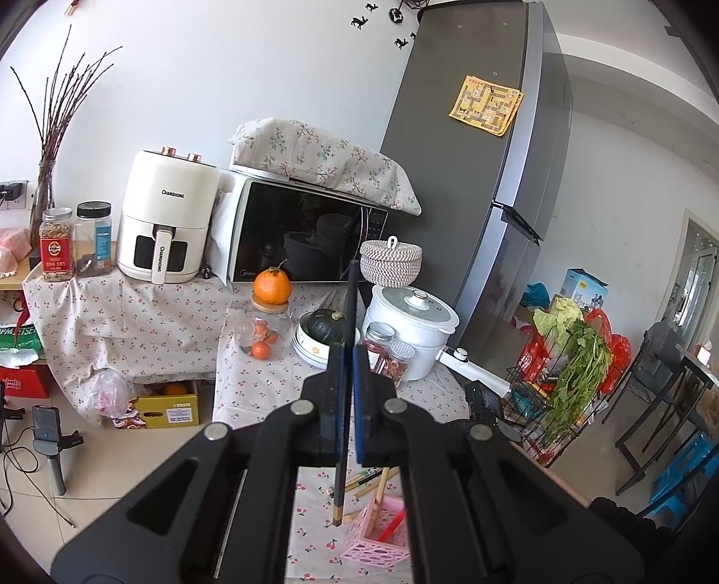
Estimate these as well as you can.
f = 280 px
farther item, point (436,69) vs point (244,55)	point (436,69)
point (244,55) ↔ point (173,187) distance (millimetres)	531
point (385,90) to point (436,69) straight line (millimetres)	244
point (173,187) camera range (millimetres)	473
closer to viewer point (201,165) vs point (392,258)	point (201,165)
point (385,90) camera depth (millimetres)	963
straight-line distance point (201,165) to point (272,345) (millimetres)	445
